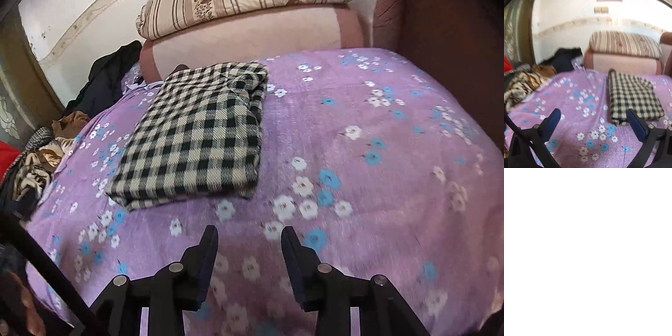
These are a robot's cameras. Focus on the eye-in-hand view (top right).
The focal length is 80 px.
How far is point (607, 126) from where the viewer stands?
22.5cm

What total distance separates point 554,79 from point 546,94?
13.5 cm

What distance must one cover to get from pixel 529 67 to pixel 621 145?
85.1 cm

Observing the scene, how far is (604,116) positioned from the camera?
266 millimetres

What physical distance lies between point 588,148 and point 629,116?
0.156 metres

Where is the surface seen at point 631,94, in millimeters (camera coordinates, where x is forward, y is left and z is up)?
(280, -170, -39)

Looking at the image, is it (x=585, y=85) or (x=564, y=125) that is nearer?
(x=564, y=125)

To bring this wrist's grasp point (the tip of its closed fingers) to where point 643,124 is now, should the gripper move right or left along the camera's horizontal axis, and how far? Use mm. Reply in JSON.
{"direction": "right", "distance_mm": 48}

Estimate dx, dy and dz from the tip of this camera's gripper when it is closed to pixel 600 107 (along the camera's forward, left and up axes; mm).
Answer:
(181, -41, -57)

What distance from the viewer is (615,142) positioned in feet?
0.554

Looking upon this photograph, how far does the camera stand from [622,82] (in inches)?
14.31

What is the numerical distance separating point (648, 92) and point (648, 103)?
0.191ft

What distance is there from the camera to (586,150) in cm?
15.6

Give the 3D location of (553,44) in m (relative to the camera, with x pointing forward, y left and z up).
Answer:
(0.954, 0.500, 0.559)

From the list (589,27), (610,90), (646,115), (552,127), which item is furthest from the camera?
(589,27)

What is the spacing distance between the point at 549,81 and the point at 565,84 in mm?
113

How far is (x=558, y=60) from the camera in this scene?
684mm

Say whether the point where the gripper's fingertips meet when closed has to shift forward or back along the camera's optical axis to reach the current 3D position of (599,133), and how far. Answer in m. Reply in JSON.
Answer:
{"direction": "forward", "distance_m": 0.076}

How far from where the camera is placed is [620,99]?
26.3cm

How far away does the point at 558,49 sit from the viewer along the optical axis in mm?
845

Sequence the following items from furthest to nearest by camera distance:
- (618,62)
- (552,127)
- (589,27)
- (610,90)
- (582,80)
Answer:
(589,27), (618,62), (582,80), (610,90), (552,127)

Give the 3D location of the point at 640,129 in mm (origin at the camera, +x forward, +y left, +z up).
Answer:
(58, -53, -47)

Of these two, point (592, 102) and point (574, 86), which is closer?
point (592, 102)

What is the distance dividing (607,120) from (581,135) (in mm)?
104

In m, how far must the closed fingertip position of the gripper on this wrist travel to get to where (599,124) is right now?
0.145

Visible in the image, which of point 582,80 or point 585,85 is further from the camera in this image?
point 582,80

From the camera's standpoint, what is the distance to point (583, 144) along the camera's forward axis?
171 mm
